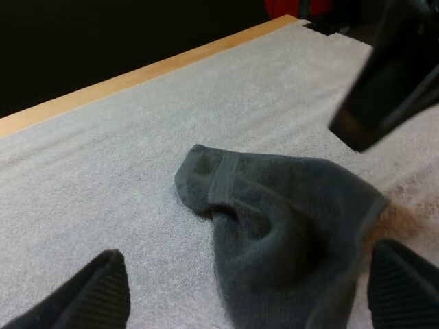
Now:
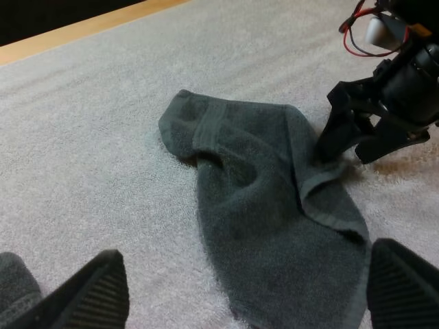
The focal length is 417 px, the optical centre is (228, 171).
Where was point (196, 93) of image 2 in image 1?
[210, 147]
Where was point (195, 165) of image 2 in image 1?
[211, 218]
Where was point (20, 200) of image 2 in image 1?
[43, 259]
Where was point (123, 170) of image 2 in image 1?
[141, 225]
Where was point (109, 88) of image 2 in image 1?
[127, 145]
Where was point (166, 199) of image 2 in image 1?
[183, 254]
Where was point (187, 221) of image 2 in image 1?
[204, 274]
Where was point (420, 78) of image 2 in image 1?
moved
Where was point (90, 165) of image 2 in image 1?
[109, 222]
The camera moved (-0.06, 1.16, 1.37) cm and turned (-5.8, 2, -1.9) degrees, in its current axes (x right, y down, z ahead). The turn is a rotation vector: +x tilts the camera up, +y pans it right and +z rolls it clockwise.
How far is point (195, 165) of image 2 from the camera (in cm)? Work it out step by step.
In image 1: (211, 218)
Lens distortion: small
With the camera's turn undone = (211, 218) rotated by (5.8, -2, 1.9) degrees = (196, 175)
Disparity in y = 175 - 165 = 10 px
Pixels from centre = 175 - 171 = 4 px
Depth = (focal length × move down - pixels from centre × move ahead) / disparity = (417 × 1.16 - 4 × 1.37) / 10 = (483.72 - 5.48) / 10 = 478.24 / 10 = 47.8 cm
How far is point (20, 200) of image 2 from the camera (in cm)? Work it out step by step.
In image 1: (43, 259)
Lens distortion: small
With the camera's turn undone = (43, 259) rotated by (5.8, -2, 1.9) degrees = (26, 210)
Disparity in y = 210 - 200 = 10 px
Pixels from centre = 210 - 171 = 39 px
Depth = (focal length × move down - pixels from centre × move ahead) / disparity = (417 × 1.16 - 39 × 1.37) / 10 = (483.72 - 53.43) / 10 = 430.29 / 10 = 43.0 cm
